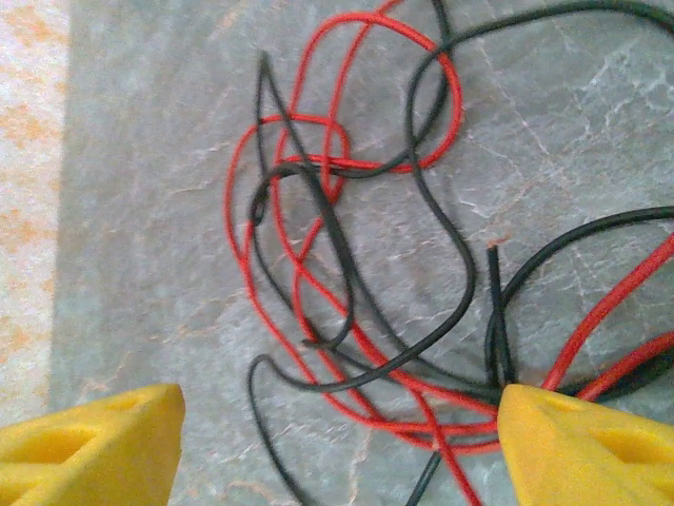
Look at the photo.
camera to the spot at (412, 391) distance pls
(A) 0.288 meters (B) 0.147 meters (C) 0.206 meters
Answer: B
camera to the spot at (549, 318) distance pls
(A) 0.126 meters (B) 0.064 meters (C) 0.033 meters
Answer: A
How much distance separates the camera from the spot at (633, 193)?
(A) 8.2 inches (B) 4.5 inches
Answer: B
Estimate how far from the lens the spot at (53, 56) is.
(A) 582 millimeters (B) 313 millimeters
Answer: A
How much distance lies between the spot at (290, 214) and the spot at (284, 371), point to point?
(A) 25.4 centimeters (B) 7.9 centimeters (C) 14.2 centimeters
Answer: B
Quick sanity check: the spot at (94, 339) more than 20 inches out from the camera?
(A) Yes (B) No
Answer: B
